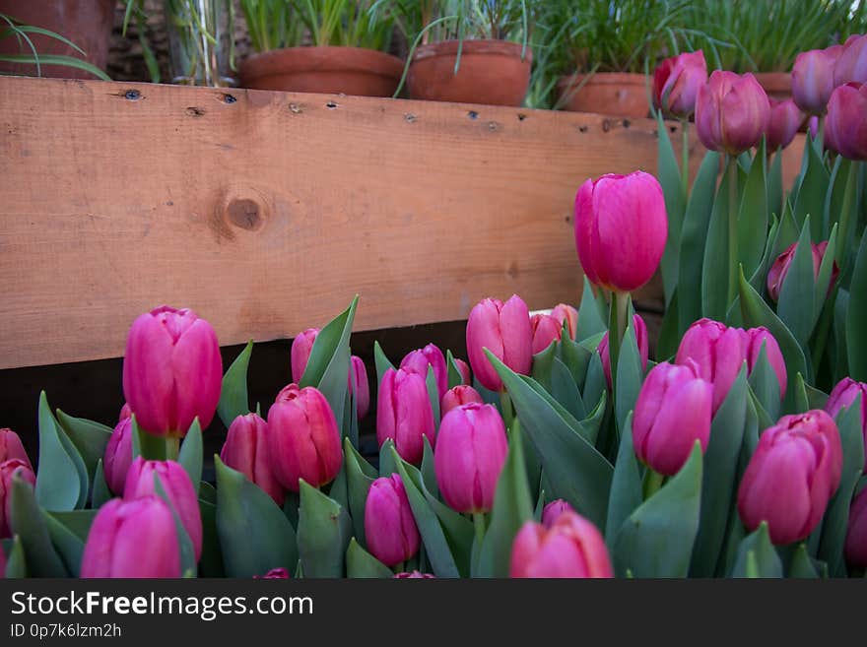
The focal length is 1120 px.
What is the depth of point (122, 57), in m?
1.539
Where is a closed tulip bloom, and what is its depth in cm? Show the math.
Position in the image: (791, 476)
Endpoints: (770, 540), (822, 411)
Span in the image = √((822 - 770)² + (540 - 411)²) = 139 px
Physical span ≈ 6.0 cm
Depth = focal length · physical span / span in the image = 1120 · 6.0 / 139 = 48.3 cm
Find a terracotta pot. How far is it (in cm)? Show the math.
Position in the image: (323, 72)
Endpoints: (240, 70), (402, 72)
Span in the image = √((402 - 240)² + (72 - 70)²) = 162 px
Physical span ≈ 18.0 cm
Depth = focal length · physical span / span in the image = 1120 · 18.0 / 162 = 124.4 cm
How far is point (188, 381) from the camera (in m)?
0.518
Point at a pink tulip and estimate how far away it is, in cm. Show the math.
Position in the image: (171, 371)
Endpoints: (170, 307), (173, 435)
Span in the image = √((173 - 170)² + (435 - 307)²) = 128 px
Physical span ≈ 5.9 cm
Depth = focal length · physical span / span in the image = 1120 · 5.9 / 128 = 51.6 cm
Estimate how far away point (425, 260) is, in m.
1.203
